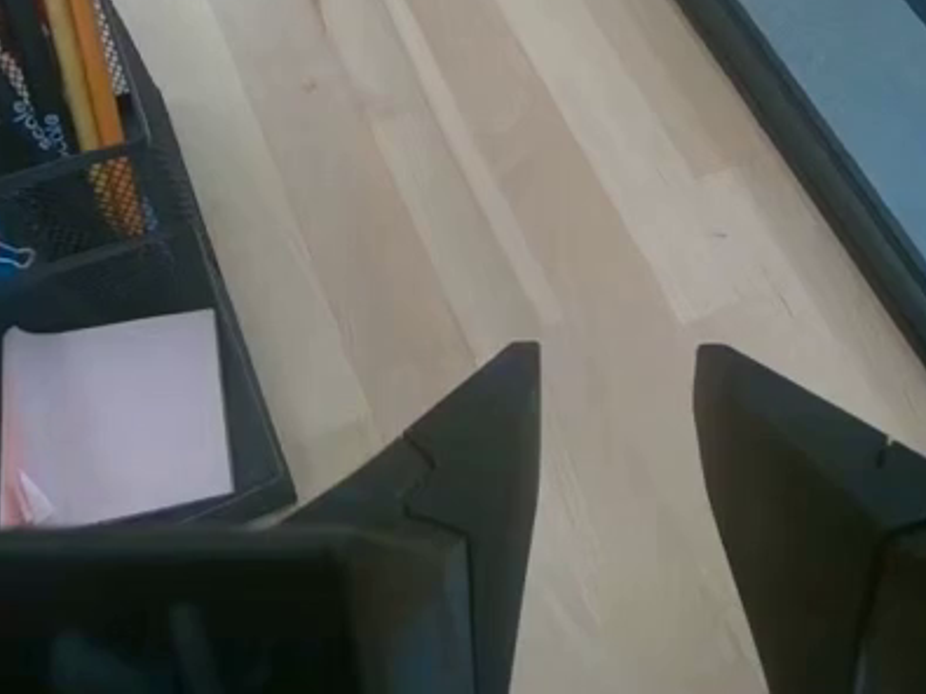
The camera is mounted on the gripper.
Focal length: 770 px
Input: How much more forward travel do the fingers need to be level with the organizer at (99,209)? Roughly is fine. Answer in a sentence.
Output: Along the tool axis, the organizer at (99,209) sits beyond the tool tip by 17cm.
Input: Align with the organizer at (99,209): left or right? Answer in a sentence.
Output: Compared with the jaws, the organizer at (99,209) is off to the left.
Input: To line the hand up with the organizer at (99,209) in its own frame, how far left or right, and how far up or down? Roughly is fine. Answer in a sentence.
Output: To line the gripper up with the organizer at (99,209) in its own frame, it should move 17cm left and 2cm down.
